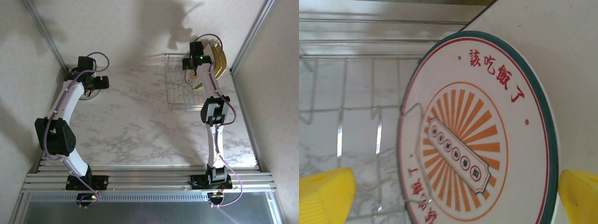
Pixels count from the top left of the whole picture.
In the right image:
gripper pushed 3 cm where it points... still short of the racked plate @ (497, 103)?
Yes.

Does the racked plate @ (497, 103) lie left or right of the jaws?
Right.

